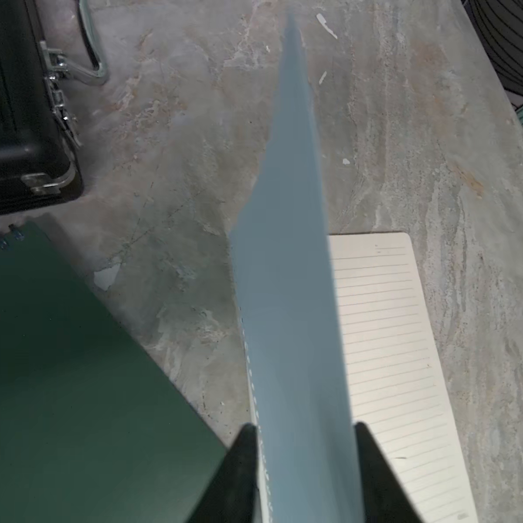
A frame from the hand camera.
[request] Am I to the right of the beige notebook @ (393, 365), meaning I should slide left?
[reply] no
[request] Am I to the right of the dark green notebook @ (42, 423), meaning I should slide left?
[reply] yes
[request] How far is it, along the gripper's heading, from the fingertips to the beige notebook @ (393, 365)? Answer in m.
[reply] The along-axis distance from the fingertips to the beige notebook @ (393, 365) works out to 0.14 metres.
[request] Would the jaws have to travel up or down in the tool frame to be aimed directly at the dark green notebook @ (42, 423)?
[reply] To aim directly at the dark green notebook @ (42, 423), the end effector must shift, in its own frame, down.
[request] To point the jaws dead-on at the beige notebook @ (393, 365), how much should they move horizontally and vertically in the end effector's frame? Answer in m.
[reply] In the gripper frame, pointing the fingers straight at the beige notebook @ (393, 365) calls for a shift of 0.08 metres to the right and 0.11 metres down.
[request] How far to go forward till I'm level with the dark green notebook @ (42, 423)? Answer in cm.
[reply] The fingertips would draw level with the dark green notebook @ (42, 423) after a forward move of 6 centimetres.
